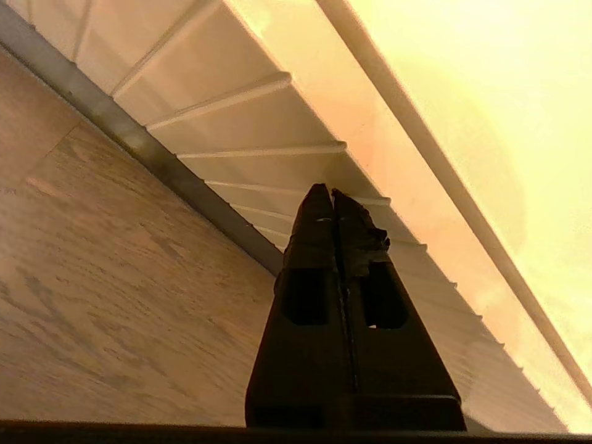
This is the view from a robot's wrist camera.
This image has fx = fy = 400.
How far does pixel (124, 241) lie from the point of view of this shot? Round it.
Approximately 48 centimeters.
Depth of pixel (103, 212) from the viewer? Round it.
Approximately 46 centimeters.
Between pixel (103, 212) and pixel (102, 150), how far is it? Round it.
Approximately 7 centimeters.
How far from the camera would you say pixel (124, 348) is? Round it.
Approximately 49 centimeters.
